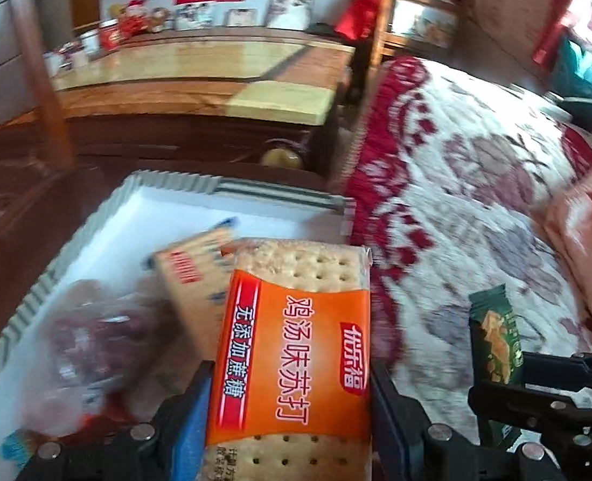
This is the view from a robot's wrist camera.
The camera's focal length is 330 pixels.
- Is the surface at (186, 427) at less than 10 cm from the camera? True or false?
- true
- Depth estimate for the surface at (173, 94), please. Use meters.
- The depth is 0.569 m.
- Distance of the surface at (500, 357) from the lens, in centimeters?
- Estimated at 13.4 cm.
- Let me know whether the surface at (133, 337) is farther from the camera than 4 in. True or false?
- true
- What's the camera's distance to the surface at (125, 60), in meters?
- Roughly 0.911 m from the viewpoint.
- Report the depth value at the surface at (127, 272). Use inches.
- Approximately 10.2 in.
